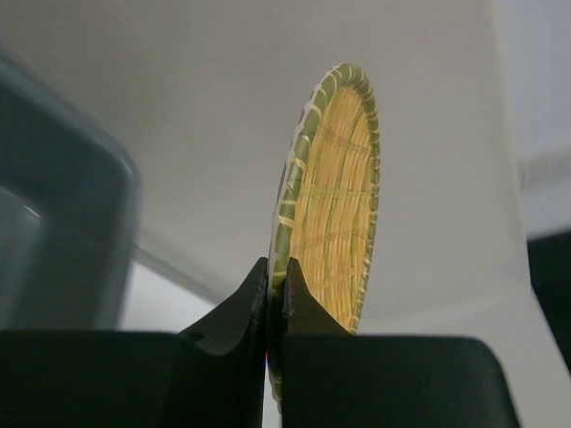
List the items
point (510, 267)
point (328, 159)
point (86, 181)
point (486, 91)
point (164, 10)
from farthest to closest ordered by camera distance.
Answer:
point (510, 267) > point (86, 181) > point (486, 91) > point (164, 10) > point (328, 159)

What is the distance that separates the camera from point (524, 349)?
2.219ft

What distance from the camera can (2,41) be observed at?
1.078ft

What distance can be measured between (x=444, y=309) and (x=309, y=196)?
28.70 inches

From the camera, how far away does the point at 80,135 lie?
38.8cm

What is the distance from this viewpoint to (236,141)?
419 millimetres

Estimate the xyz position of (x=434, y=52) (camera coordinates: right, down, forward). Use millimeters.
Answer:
(133, -145, 334)

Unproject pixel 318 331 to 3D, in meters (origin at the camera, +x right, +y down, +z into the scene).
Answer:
(0.007, 0.025, 0.079)

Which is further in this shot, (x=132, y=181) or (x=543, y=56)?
(x=543, y=56)

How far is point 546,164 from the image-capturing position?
0.65m

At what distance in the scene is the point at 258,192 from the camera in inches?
19.38

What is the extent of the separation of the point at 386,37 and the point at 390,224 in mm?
289

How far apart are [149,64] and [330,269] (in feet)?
0.86

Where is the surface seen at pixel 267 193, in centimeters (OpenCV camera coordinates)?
(-2.3, -2.7, 49.4)

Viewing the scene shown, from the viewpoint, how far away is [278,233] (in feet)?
0.39

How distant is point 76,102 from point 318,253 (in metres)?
0.32

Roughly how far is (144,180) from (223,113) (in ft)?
0.50

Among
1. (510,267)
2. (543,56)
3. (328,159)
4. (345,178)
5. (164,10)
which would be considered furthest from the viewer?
(510,267)

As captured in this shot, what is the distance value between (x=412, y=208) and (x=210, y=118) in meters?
0.30

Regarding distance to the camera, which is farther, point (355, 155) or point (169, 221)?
point (169, 221)

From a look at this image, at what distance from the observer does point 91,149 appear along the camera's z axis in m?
0.40

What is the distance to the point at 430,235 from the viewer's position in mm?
575

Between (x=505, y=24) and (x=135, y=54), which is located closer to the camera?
(x=135, y=54)
